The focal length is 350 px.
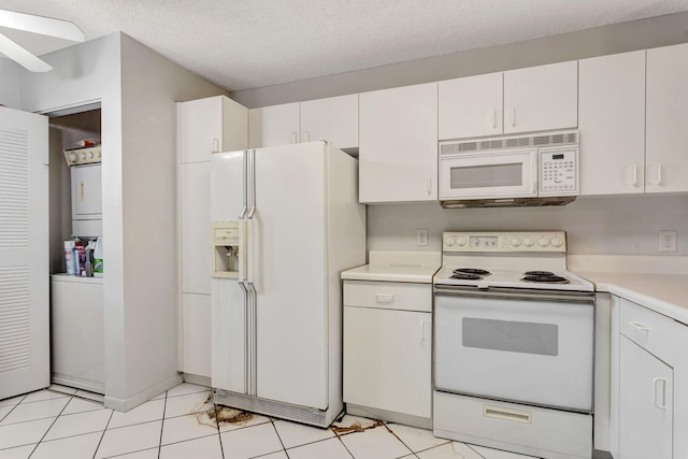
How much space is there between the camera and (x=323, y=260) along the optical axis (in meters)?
2.01

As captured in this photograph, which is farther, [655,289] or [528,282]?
[528,282]

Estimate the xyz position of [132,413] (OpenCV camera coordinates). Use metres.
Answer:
(-1.32, 1.15, 2.20)

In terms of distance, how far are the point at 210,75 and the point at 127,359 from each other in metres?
2.22

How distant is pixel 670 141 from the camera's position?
1.86 m

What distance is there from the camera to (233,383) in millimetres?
2227

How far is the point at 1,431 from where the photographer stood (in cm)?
200

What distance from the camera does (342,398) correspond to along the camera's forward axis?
7.23 feet

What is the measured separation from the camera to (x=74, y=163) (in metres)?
2.74

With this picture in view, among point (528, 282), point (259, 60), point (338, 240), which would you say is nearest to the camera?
point (528, 282)

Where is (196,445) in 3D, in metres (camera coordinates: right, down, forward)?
(-0.79, 1.15, 1.87)

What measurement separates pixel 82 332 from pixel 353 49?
9.15 feet

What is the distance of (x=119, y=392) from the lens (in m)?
2.23

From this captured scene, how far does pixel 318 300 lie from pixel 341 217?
0.55 m

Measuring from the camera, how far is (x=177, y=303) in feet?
8.61

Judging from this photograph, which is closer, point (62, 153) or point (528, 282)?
point (528, 282)

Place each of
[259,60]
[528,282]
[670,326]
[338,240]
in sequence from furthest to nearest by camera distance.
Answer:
[259,60] → [338,240] → [528,282] → [670,326]

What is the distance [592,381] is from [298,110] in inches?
95.8

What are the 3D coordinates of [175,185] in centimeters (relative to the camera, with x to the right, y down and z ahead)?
(-127, -33, 264)

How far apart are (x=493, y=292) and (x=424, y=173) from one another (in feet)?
2.82

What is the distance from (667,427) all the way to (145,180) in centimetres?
295

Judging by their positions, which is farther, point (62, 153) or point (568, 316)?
point (62, 153)

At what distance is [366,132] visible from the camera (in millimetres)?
2412
